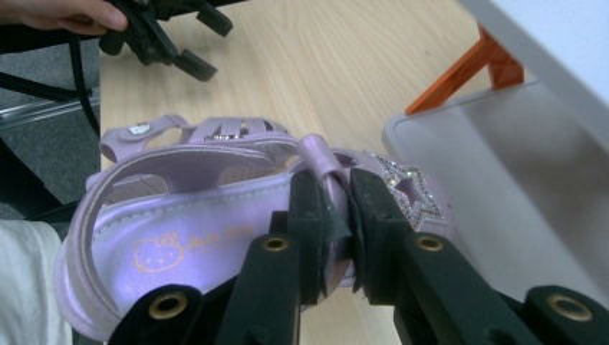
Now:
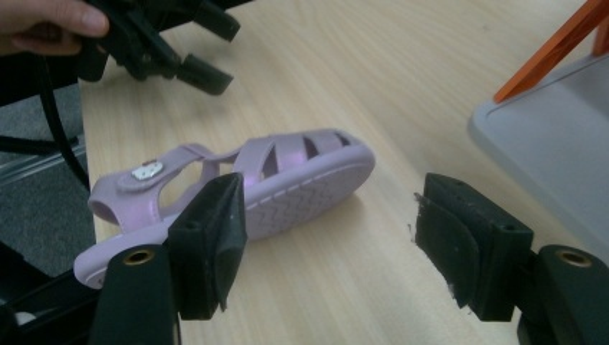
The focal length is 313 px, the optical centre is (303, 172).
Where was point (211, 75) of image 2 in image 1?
[200, 67]
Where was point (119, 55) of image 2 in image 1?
[132, 44]
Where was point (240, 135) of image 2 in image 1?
[215, 113]
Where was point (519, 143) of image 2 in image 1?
[412, 147]
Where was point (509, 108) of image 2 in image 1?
[415, 121]
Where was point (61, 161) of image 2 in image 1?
[75, 109]
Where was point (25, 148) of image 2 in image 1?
[43, 93]
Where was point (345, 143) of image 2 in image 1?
[269, 128]
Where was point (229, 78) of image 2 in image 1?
[214, 70]
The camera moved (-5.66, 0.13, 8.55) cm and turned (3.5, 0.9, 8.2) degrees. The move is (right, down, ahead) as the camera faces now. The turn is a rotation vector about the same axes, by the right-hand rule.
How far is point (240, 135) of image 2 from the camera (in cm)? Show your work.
Match in image 1: (215, 113)
Lens distortion: small
Without the rotation = (215, 113) rotated by (-3.5, -0.9, -8.2) degrees = (204, 146)
Parallax in x = 204 - 240 = -36 px
Pixels from centre = 204 - 303 = -99 px
Depth = (focal length · move right - pixels from centre · move ahead) / parallax = (313 · (-5.66) - (-99) · 8.55) / (-36) = (-1771.58 - (-846.45)) / (-36) = -925.13 / (-36) = 25.7 cm
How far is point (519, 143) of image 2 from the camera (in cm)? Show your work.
Match in image 1: (412, 147)
Lens distortion: small
Without the rotation = (412, 147) rotated by (-3.5, -0.9, -8.2) degrees = (403, 151)
Parallax in x = 403 - 519 = -116 px
Pixels from centre = 403 - 303 = 100 px
Depth = (focal length · move right - pixels from centre · move ahead) / parallax = (313 · (-5.66) - 100 · 8.55) / (-116) = (-1771.58 - 855) / (-116) = -2626.58 / (-116) = 22.6 cm
